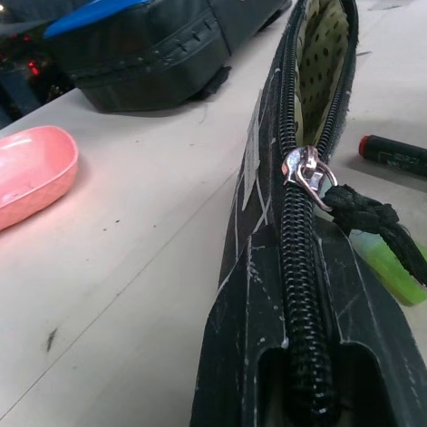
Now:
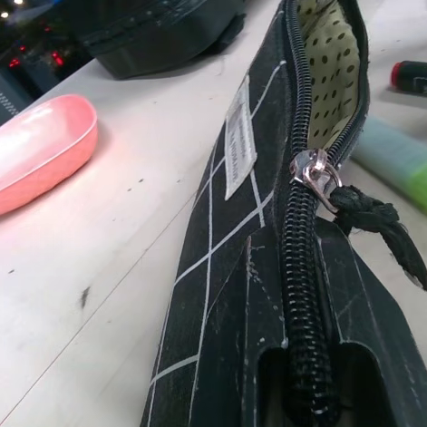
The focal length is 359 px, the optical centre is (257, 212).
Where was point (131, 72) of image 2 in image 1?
[114, 107]
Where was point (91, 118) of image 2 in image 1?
[72, 152]
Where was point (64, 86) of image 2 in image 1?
[44, 112]
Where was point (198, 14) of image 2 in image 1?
[186, 64]
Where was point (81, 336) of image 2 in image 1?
[44, 381]
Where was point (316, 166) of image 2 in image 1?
moved
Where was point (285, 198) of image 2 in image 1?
on the gripper
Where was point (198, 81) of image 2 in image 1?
[180, 125]
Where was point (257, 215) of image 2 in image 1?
moved
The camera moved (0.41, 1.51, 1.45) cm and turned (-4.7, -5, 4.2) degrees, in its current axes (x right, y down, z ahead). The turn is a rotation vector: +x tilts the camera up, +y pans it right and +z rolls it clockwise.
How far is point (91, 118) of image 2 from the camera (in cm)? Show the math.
In image 1: (72, 152)
Lens distortion: small
Corrected for the turn = (72, 152) rotated by (4.7, 5, -4.2) degrees = (103, 137)
Shift in y = 137 - 118 = 19 px
Pixels from centre = 137 - 212 = -75 px
Depth = (focal length * move down - pixels from centre * move ahead) / shift = (359 * 1.51 - (-75) * 1.45) / 19 = (542.09 - (-108.75)) / 19 = 650.84 / 19 = 34.3 cm
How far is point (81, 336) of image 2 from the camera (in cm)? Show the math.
In image 1: (44, 381)
Lens distortion: too large to triangulate
Depth: about 18.8 cm
